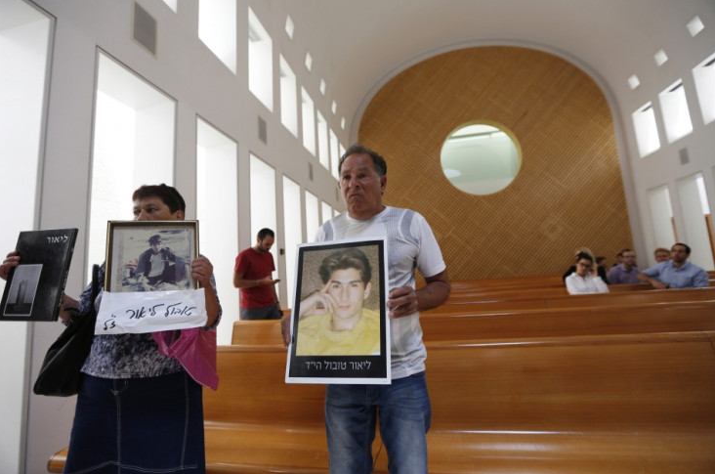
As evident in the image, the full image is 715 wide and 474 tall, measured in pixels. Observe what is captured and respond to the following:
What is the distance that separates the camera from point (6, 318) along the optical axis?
112cm

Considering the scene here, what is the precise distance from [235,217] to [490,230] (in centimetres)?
691

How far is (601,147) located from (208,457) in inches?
425

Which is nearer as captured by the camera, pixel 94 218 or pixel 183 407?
pixel 183 407

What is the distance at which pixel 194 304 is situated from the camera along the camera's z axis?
115 centimetres

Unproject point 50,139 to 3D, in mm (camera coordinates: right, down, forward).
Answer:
(-1817, -578, 2407)

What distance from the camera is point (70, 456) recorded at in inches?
43.8

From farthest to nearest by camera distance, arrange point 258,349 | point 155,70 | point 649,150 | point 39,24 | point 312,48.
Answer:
point 649,150
point 312,48
point 155,70
point 39,24
point 258,349

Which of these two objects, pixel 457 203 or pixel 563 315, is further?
pixel 457 203

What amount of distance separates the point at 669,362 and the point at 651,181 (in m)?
9.03

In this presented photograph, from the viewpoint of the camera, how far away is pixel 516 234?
9.70 metres

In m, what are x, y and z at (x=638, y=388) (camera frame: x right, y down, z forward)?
(1.09, 0.59, 1.59)

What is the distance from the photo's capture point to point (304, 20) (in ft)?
23.0

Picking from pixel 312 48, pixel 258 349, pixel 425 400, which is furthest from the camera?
pixel 312 48

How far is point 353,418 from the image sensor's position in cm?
107

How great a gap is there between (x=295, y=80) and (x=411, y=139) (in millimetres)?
4175

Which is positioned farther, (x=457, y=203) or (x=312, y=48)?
(x=457, y=203)

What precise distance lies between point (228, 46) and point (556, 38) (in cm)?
823

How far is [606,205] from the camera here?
9.55m

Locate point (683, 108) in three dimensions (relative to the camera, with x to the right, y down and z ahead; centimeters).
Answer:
(652, -256, 818)

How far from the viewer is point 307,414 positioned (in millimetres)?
1815

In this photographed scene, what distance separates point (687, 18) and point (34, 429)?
33.3ft

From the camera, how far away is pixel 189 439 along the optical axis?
1207mm
